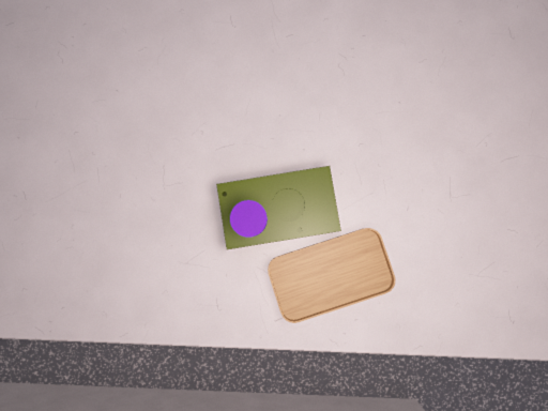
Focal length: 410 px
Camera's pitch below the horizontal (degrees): 86
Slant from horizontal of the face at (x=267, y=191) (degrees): 0
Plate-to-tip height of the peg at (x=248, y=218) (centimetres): 5
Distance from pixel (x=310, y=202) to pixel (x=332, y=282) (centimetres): 11
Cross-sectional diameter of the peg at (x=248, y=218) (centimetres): 4
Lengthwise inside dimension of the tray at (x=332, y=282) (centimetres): 15
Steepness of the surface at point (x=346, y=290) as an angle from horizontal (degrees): 0
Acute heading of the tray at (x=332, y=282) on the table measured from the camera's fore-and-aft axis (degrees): 69
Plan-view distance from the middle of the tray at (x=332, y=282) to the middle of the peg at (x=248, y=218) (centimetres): 13
